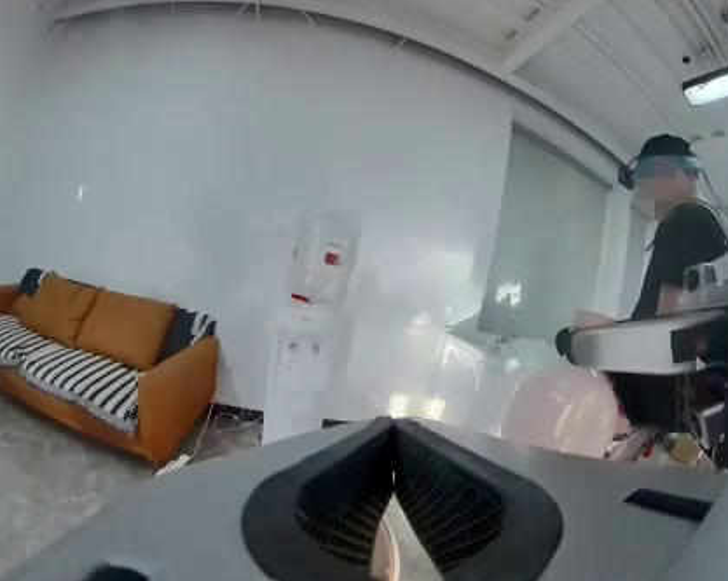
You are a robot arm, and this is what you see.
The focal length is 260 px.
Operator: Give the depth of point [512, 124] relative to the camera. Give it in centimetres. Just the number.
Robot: 168.2
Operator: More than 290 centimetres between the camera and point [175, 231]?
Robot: no
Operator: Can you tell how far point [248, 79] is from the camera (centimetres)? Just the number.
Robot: 133.6
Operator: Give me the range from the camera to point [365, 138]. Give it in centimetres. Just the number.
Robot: 149.3
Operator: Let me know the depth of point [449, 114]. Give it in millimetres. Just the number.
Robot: 1557
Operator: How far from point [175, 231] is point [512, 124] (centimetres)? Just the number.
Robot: 248.3
